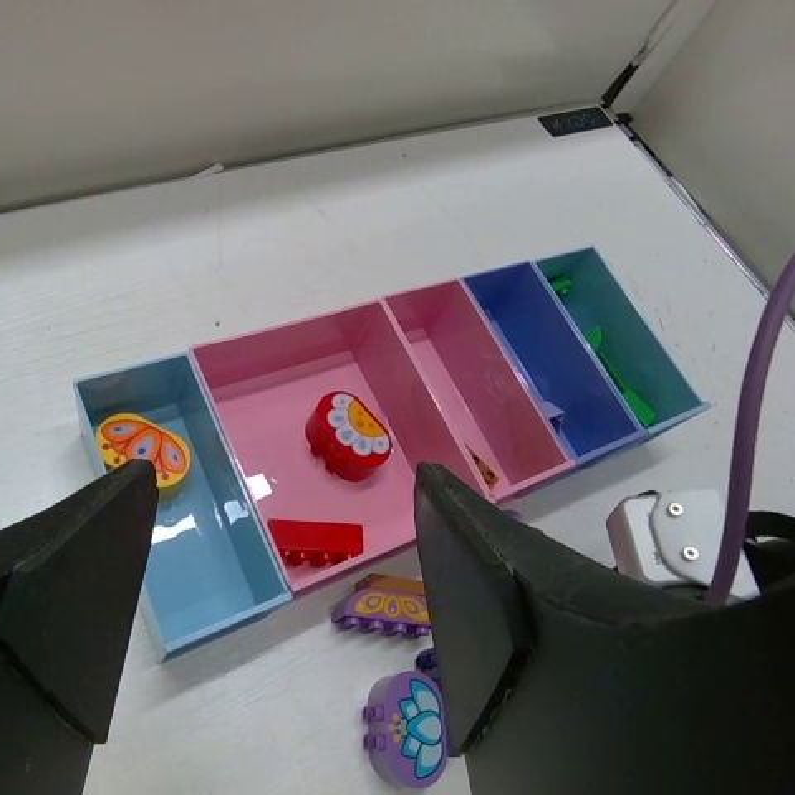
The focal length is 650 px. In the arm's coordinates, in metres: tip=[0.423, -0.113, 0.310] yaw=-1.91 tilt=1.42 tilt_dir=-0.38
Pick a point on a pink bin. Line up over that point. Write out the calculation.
Pink bin: at (270, 381)
Where the gripper would land: (186, 646)
Error right in the picture ≈ 0.050 m
Error up in the picture ≈ 0.207 m
Picture right, in the arm's axes = (cos(yaw), sin(yaw)) = (cos(-1.91), sin(-1.91)) = (-0.333, -0.943)
Picture up, in the arm's axes = (-sin(yaw), cos(yaw)) = (0.943, -0.333)
Move = error right · picture right + error up · picture up = 0.050 · (-0.333, -0.943) + 0.207 · (0.943, -0.333) = (0.179, -0.116) m
New position = tip + move = (0.423, -0.113) + (0.179, -0.116) = (0.602, -0.229) m
Distance to move = √(0.179² + (-0.116)²) = 0.213 m
Already lined up (within 0.02 m)? 0.213 ≥ 0.02, so no
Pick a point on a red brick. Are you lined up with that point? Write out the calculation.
Red brick: at (315, 537)
Where the gripper would land: (186, 646)
Error right in the picture ≈ 0.079 m
Error up in the picture ≈ 0.078 m
Picture right, in the arm's axes = (cos(yaw), sin(yaw)) = (cos(-1.91), sin(-1.91)) = (-0.333, -0.943)
Picture up, in the arm's axes = (-sin(yaw), cos(yaw)) = (0.943, -0.333)
Move = error right · picture right + error up · picture up = 0.079 · (-0.333, -0.943) + 0.078 · (0.943, -0.333) = (0.047, -0.100) m
New position = tip + move = (0.423, -0.113) + (0.047, -0.100) = (0.470, -0.213) m
Distance to move = √(0.047² + (-0.100)²) = 0.110 m
Lined up (within 0.02 m)? 0.110 ≥ 0.02, so no
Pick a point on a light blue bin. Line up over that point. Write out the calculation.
Light blue bin: at (194, 555)
Where the gripper would land: (186, 646)
Error right in the picture ≈ 0.005 m
Error up in the picture ≈ 0.069 m
Picture right, in the arm's axes = (cos(yaw), sin(yaw)) = (cos(-1.91), sin(-1.91)) = (-0.333, -0.943)
Picture up, in the arm's axes = (-sin(yaw), cos(yaw)) = (0.943, -0.333)
Move = error right · picture right + error up · picture up = 0.005 · (-0.333, -0.943) + 0.069 · (0.943, -0.333) = (0.063, -0.028) m
New position = tip + move = (0.423, -0.113) + (0.063, -0.028) = (0.486, -0.141) m
Distance to move = √(0.063² + (-0.028)²) = 0.069 m
Already lined up (within 0.02 m)? 0.069 ≥ 0.02, so no
